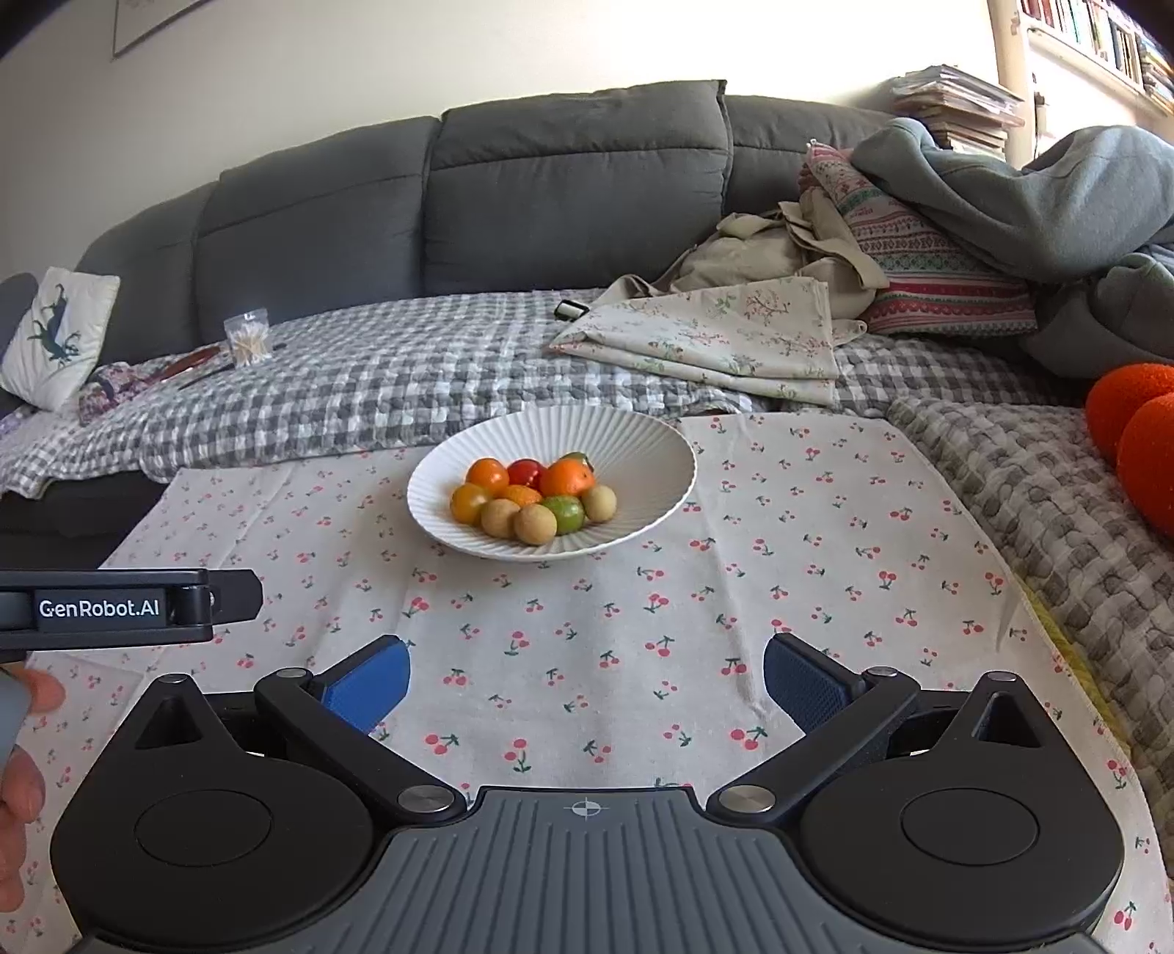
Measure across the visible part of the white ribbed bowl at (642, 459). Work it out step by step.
True size ≈ 21.2 cm
Edges: (408, 507), (695, 459)
Size in pixels = √((695 − 408)² + (507 − 459)²) = 291 px
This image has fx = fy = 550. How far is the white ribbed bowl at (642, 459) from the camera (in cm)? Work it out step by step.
Distance from the camera = focal length × true size ÷ size in pixels = 550 × 21.2 ÷ 291 = 40.1 cm
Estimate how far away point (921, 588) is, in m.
0.31
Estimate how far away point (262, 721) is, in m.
0.08
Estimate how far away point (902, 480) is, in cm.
39.2
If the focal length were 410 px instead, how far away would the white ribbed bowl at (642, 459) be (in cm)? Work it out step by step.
Distance from the camera = focal length × true size ÷ size in pixels = 410 × 21.2 ÷ 291 = 29.9 cm
